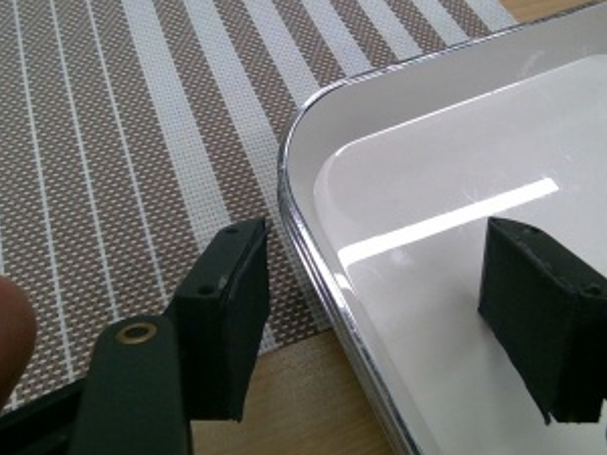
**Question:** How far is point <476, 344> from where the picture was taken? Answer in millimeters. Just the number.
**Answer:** 109

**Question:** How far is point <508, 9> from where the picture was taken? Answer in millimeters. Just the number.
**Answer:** 182

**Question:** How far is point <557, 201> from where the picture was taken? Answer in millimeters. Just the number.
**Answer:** 131

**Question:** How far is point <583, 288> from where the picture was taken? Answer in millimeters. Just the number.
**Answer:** 61

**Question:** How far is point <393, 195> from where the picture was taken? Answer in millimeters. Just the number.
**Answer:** 130

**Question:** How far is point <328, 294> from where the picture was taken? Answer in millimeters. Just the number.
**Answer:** 93

